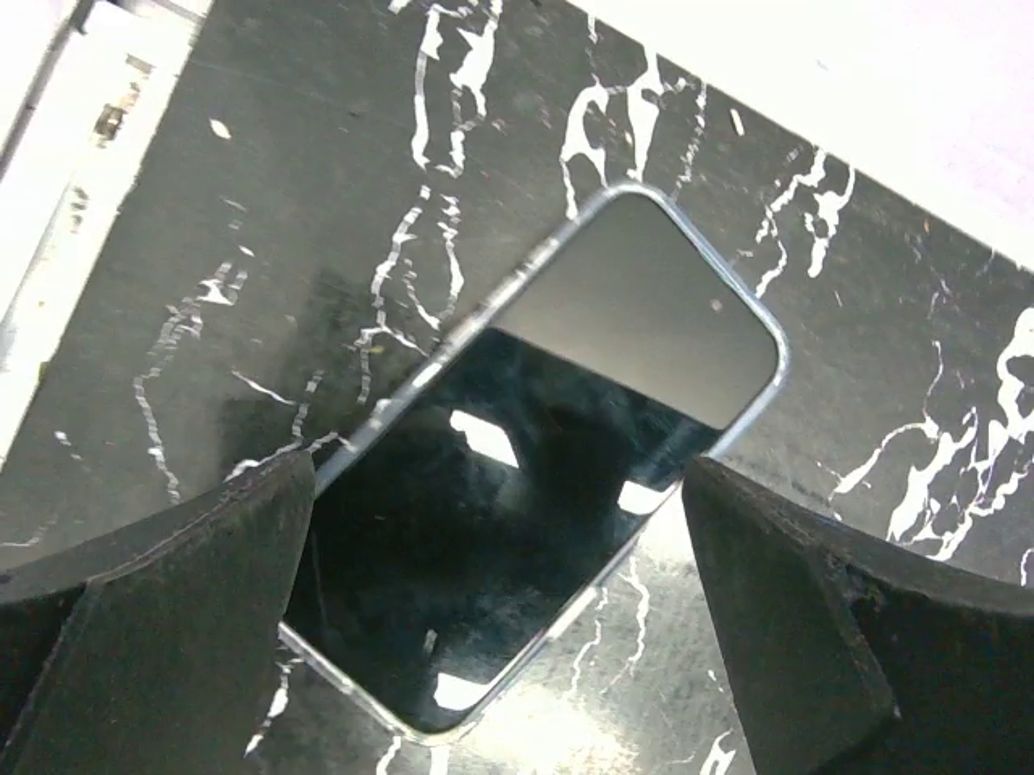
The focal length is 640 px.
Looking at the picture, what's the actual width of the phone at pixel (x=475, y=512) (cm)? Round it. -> approx. 7 centimetres
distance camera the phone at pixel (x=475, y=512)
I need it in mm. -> approx. 165 millimetres
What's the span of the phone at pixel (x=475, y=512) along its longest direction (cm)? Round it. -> approx. 15 centimetres
